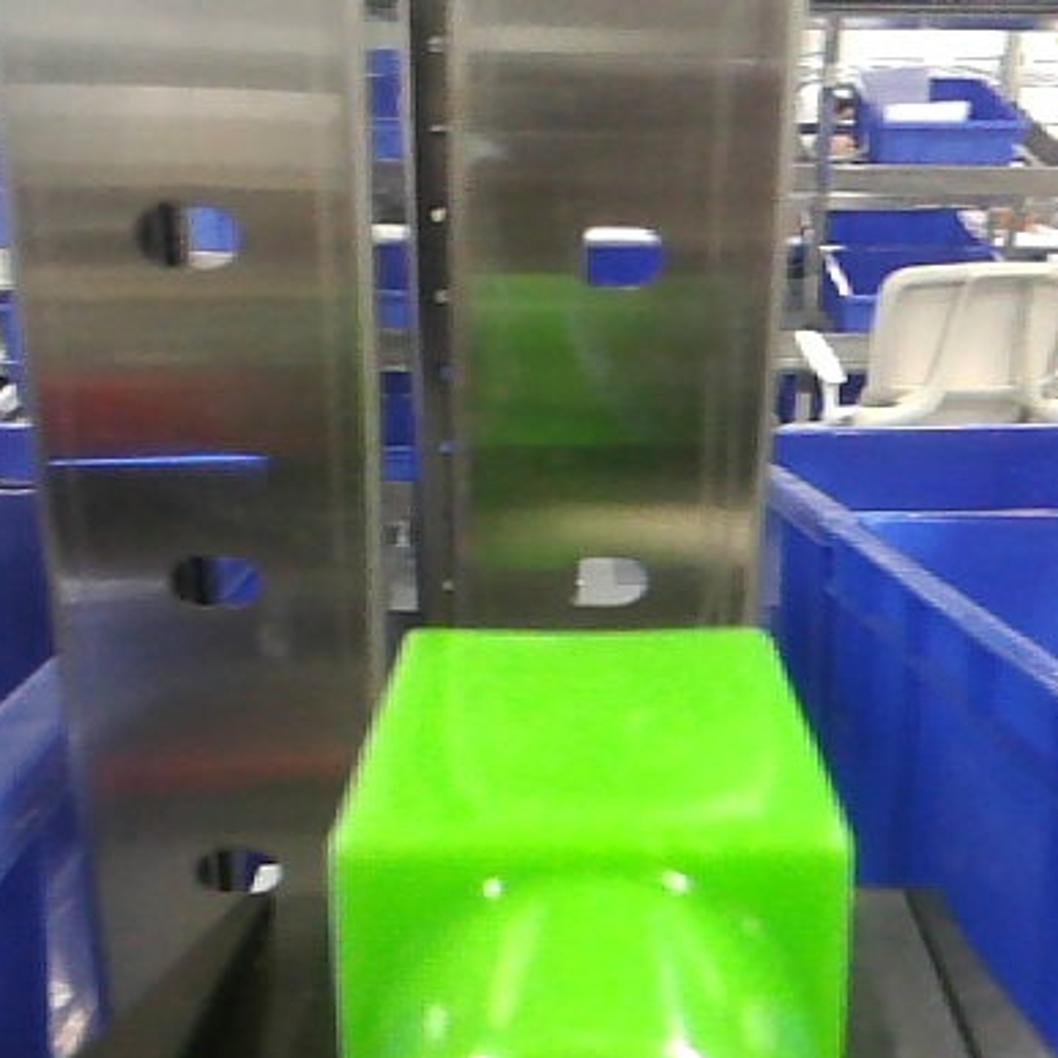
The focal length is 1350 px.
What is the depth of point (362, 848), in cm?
8.8
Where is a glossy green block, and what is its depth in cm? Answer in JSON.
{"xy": [591, 846], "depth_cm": 8.8}
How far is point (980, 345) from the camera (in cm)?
225.8
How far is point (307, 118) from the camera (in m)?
0.179
